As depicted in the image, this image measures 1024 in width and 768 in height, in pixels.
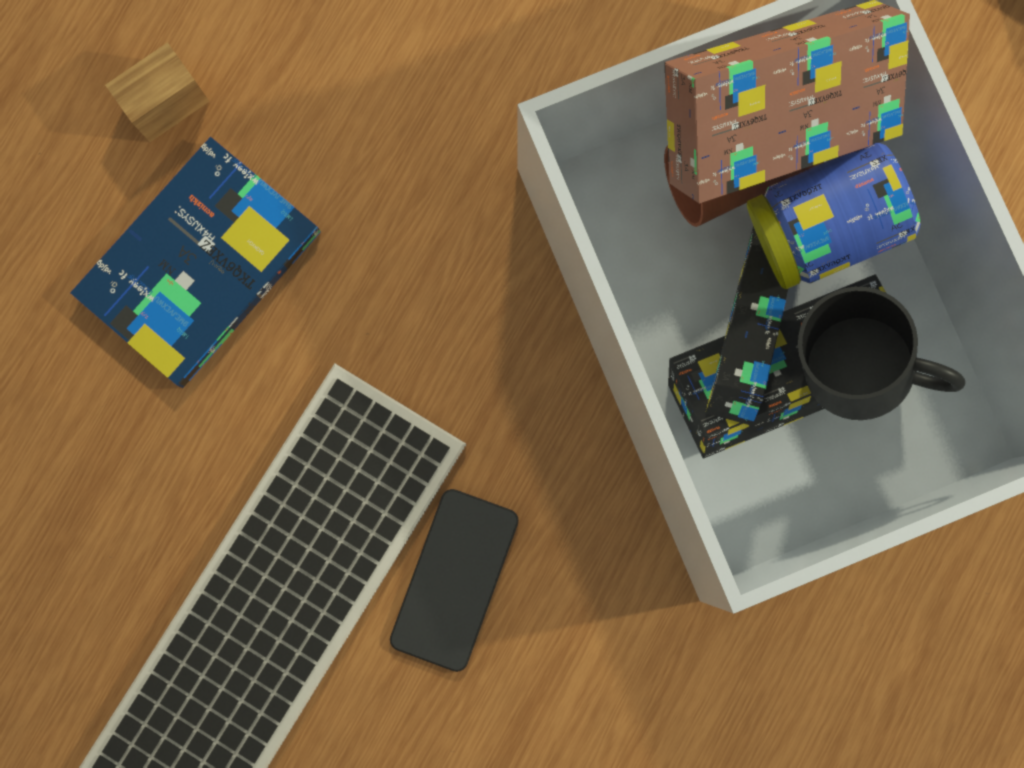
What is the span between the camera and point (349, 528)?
1.085 meters

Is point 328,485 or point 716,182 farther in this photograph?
point 328,485

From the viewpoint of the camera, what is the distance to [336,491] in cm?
108.5

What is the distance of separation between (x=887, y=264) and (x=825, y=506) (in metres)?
0.214

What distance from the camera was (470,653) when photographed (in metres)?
1.079

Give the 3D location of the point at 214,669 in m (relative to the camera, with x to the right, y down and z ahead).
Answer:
(-0.243, 0.233, 1.069)

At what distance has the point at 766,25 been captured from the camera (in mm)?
987

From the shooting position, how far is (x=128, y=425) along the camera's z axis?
110.9 centimetres

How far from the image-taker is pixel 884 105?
3.163 ft

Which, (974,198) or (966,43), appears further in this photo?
(966,43)

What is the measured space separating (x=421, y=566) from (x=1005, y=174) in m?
0.603

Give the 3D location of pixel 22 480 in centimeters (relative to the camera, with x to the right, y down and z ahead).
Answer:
(-41.3, 8.1, 110.4)

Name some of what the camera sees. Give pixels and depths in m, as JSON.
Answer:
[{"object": "mug", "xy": [865, 354], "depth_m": 1.009}, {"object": "block", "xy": [157, 92], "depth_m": 1.087}]

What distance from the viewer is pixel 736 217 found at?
1.125m

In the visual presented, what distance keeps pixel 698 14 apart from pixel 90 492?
0.666m

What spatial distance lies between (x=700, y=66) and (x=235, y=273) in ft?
1.431

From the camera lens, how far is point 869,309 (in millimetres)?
988

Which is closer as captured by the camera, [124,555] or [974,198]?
[974,198]
